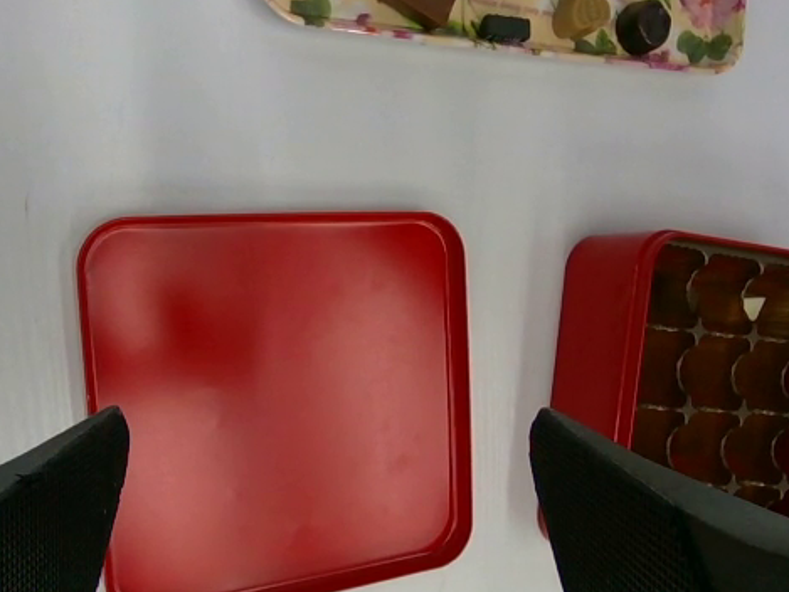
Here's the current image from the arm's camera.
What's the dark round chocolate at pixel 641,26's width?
1.1 inches
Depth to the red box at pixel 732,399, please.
14.5 inches
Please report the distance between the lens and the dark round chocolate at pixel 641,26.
14.1 inches
